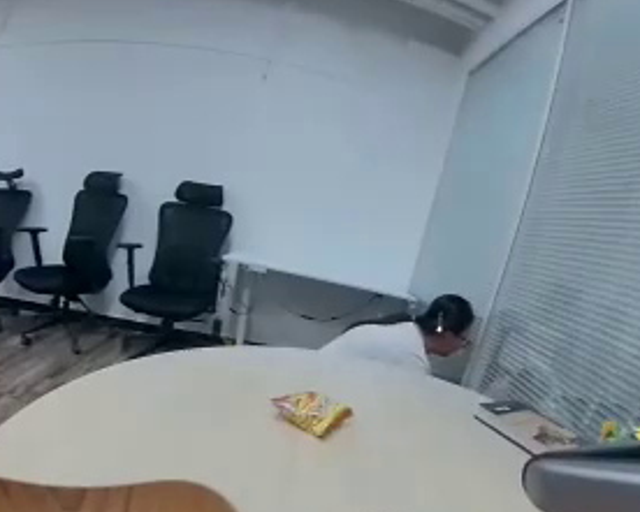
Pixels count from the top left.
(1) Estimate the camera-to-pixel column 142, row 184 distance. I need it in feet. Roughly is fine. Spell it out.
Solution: Eight feet.
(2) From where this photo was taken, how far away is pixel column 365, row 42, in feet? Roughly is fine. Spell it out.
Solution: Eight feet.
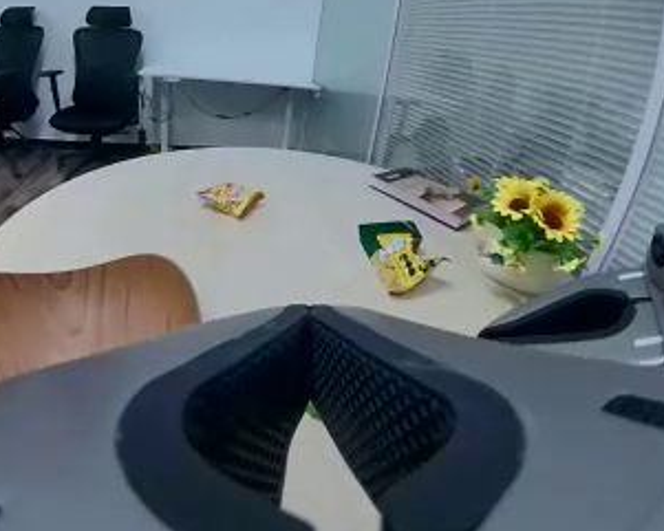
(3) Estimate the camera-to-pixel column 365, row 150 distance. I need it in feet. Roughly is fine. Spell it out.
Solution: Five feet.
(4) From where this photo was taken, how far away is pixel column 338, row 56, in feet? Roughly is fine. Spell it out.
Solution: Six feet.
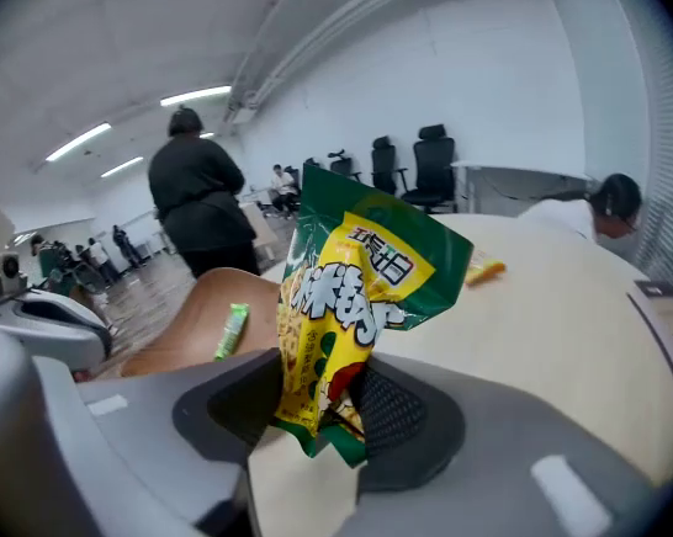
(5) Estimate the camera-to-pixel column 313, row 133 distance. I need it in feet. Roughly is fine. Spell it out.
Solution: Ten feet.
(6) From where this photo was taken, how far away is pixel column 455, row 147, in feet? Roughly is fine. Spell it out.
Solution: Five feet.
